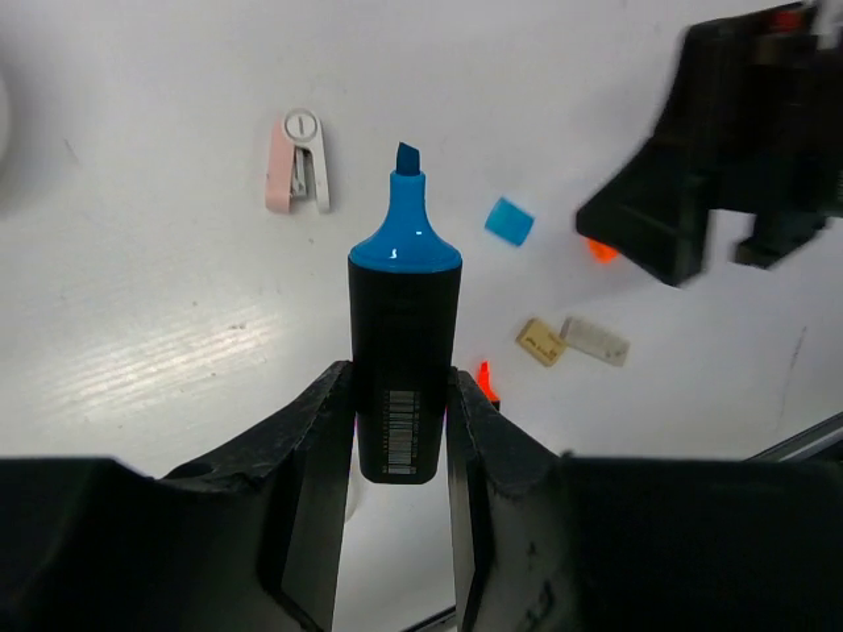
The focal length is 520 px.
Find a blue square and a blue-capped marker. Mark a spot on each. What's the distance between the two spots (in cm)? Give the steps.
Blue square: at (507, 220), depth ≈ 38.5 cm
Blue-capped marker: at (405, 270), depth ≈ 12.0 cm
Offset across the image ≈ 9.3 cm
Depth offset = 38.5 − 12.0 = 26.5 cm
Straight-line distance = √(offset across the image² + depth offset²) = √(9.3² + 26.5²) = 28.1 cm
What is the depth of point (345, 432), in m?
0.120
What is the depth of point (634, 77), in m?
0.426
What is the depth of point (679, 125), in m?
0.202
